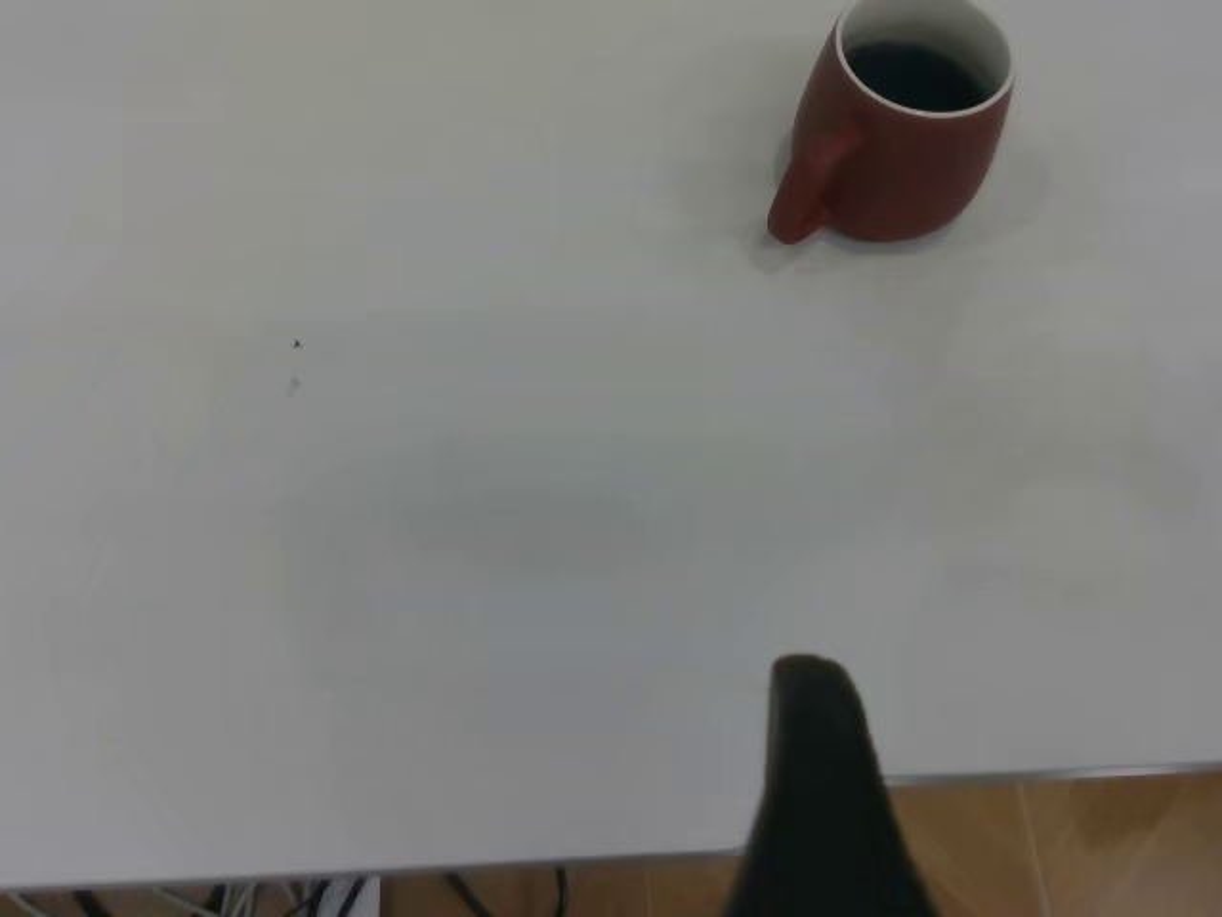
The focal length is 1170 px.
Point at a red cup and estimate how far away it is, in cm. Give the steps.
Location: (898, 125)
Edge pixels: (800, 100), (993, 155)
Apparent span = sqrt((993 - 800)**2 + (155 - 100)**2) = 201 px
Real span ~ 8.8 cm
Depth = focal length * real span / apparent span = 1170 * 8.8 / 201 = 51.2 cm
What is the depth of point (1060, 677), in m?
0.48
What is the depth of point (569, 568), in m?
0.50
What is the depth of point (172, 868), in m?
0.44
